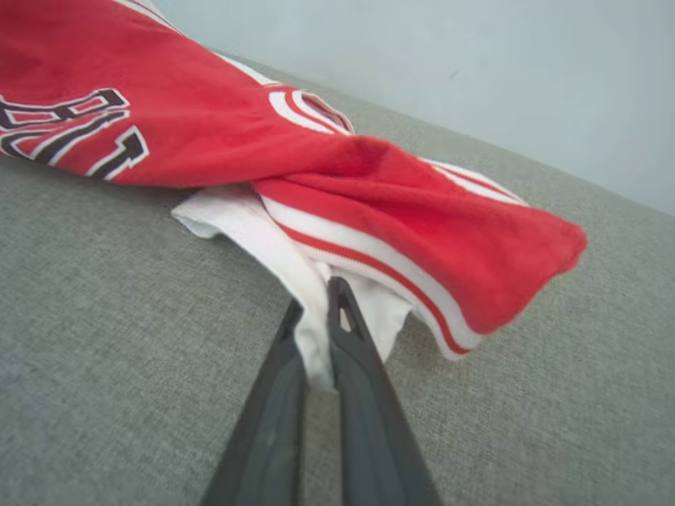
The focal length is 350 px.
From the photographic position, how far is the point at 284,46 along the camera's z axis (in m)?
0.437

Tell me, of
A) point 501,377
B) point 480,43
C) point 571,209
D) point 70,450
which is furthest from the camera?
point 480,43

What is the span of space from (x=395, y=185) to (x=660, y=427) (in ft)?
0.436

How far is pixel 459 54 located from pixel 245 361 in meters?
0.390

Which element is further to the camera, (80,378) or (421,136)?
(421,136)

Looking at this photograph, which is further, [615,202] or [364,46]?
[364,46]

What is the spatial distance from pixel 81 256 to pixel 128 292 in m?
0.027

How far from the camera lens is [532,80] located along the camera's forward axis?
1.158 feet

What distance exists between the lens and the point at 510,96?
14.59 inches

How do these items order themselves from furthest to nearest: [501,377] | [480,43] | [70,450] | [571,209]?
[480,43]
[571,209]
[501,377]
[70,450]

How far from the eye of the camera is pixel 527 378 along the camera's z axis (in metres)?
0.126

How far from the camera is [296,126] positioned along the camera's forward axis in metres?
0.136

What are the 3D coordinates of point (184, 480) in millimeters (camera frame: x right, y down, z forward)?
(-42, 63, 93)

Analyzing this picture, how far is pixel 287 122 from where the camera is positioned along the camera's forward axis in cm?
13.7

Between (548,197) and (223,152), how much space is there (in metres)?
0.198

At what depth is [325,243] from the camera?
0.391 feet

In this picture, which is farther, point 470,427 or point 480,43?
point 480,43

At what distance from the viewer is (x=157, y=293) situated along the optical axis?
126 millimetres

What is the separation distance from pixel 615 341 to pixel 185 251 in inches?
7.27

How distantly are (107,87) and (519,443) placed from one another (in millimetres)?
227

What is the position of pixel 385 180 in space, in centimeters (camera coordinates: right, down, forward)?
(1.7, -2.5, 11.9)

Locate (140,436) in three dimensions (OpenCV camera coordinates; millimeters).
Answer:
(-57, 54, 98)

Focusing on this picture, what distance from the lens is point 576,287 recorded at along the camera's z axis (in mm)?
162
